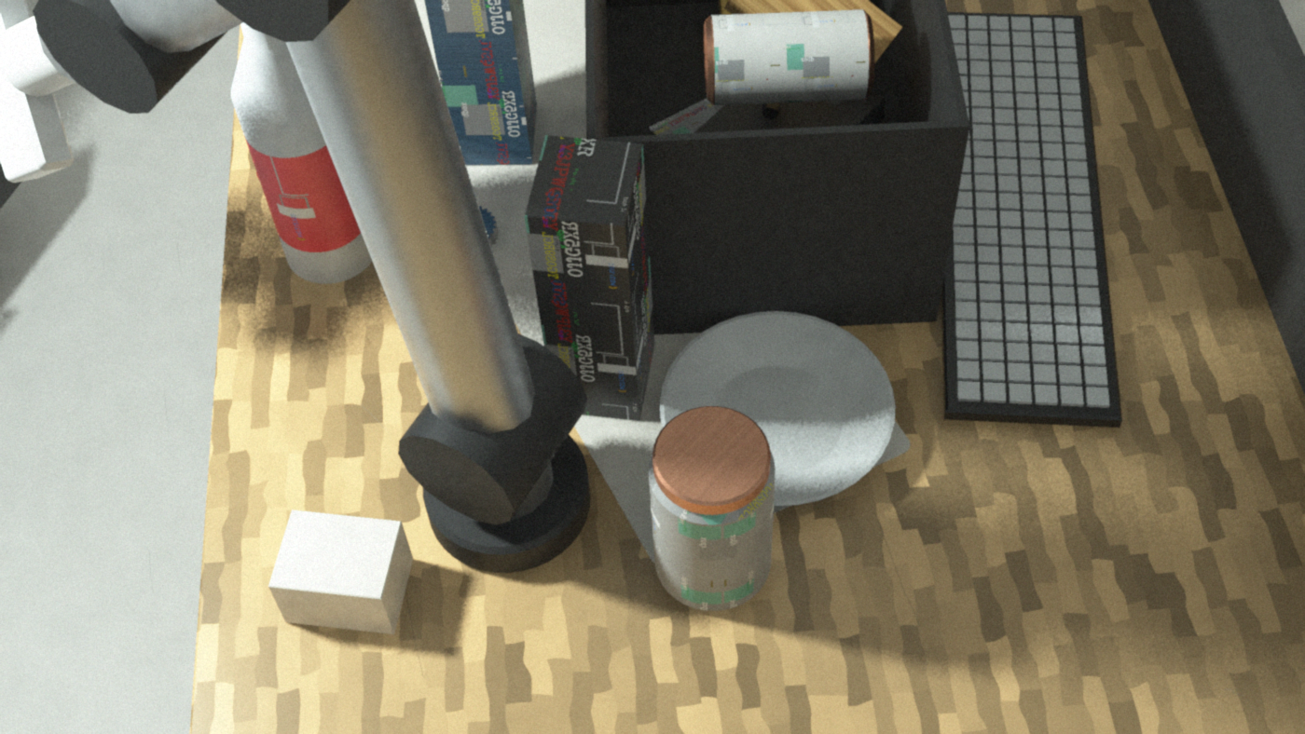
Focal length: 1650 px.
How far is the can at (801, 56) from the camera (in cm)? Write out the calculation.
Physical size: about 12.3 cm
Opposite edges: (705, 60), (874, 54)
Size in pixels = sqrt((874 - 705)^2 + (60 - 54)^2) = 169 px
Depth = focal length * physical size / size in pixels = 1650 * 12.3 / 169 = 120.1 cm
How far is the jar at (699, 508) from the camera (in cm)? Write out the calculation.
Physical size: about 7.9 cm
Opposite edges: (651, 508), (773, 508)
Size in pixels = 773 - 651 = 122 px
Depth = focal length * physical size / size in pixels = 1650 * 7.9 / 122 = 106.8 cm
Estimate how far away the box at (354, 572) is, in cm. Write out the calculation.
Physical size: about 9.1 cm
Opposite edges: (276, 564), (407, 579)
Size in pixels = sqrt((407 - 276)^2 + (579 - 564)^2) = 132 px
Depth = focal length * physical size / size in pixels = 1650 * 9.1 / 132 = 113.8 cm
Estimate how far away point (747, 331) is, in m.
1.278
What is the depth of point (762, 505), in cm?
106.7
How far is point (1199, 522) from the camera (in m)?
1.188
